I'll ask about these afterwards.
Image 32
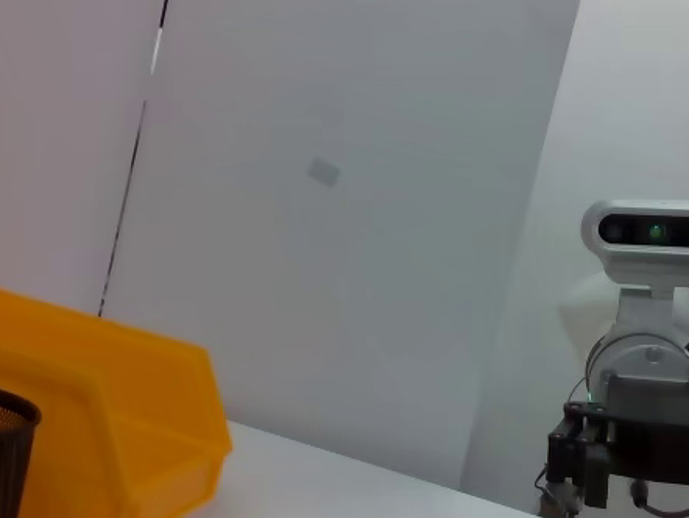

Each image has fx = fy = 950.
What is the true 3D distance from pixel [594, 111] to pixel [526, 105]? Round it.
About 59 inches, straight-line.
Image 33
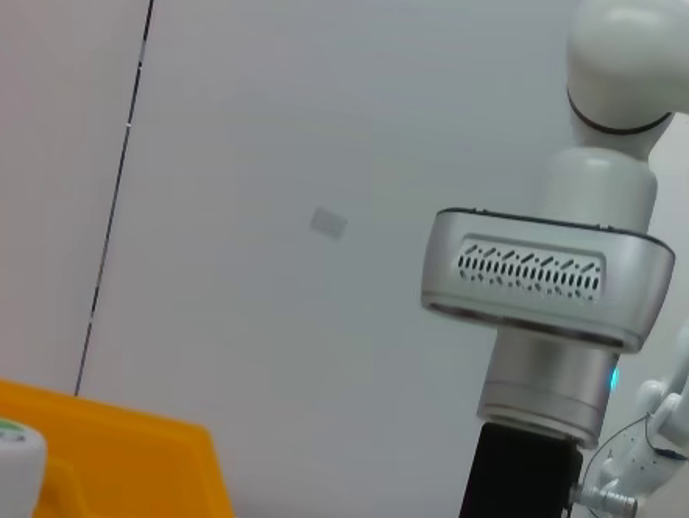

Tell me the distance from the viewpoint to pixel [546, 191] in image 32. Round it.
Roughly 93 inches.
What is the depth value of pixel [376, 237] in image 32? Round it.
It's about 37 inches away.
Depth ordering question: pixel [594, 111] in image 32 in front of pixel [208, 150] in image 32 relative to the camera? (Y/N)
N
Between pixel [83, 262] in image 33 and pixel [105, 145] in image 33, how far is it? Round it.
Estimated: 4 inches.
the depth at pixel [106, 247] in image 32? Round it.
Looks like 38 inches.
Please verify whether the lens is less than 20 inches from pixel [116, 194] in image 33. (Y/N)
N
